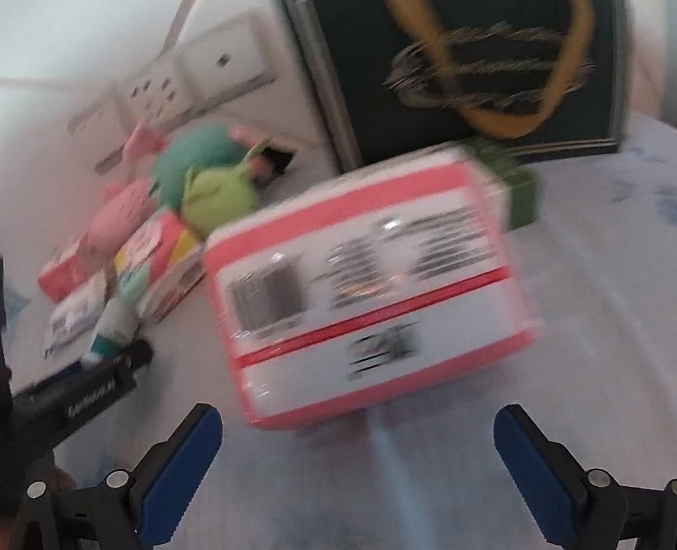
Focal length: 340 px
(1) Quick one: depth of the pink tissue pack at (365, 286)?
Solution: 12.1 centimetres or so.
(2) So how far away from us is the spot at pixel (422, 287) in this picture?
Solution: About 11.8 centimetres.
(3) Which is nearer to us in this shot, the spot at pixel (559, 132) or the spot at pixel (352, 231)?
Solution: The spot at pixel (352, 231) is in front.
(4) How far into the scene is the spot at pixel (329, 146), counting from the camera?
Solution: Somewhere near 24.3 centimetres.
